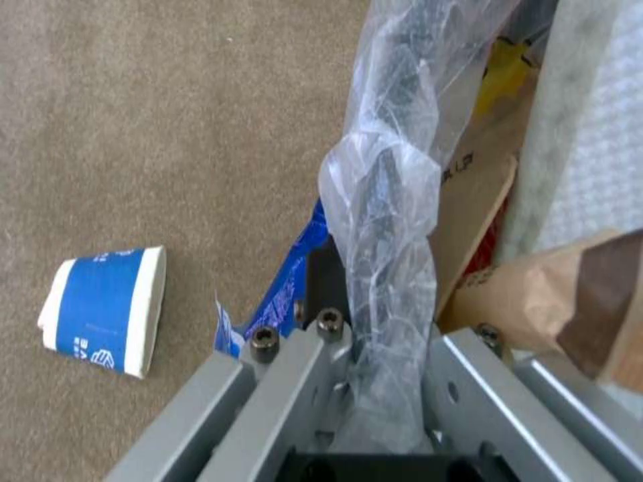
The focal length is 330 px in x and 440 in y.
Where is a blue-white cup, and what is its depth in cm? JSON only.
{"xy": [101, 310], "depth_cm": 35.1}
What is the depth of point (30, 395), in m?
0.347
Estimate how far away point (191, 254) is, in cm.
40.1
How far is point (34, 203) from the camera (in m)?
0.399
